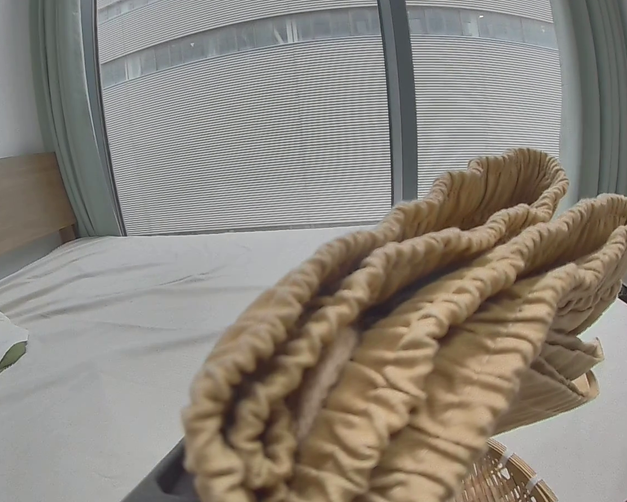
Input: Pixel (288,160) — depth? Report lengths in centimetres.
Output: 117.2 centimetres.
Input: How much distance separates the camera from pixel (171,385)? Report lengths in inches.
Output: 14.8 inches.
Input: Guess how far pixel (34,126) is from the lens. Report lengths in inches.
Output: 37.4 inches.
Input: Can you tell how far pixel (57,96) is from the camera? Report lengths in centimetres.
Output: 89.9 centimetres.
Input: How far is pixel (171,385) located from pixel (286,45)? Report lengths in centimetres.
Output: 123.9 centimetres.
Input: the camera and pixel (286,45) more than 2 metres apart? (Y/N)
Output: N.
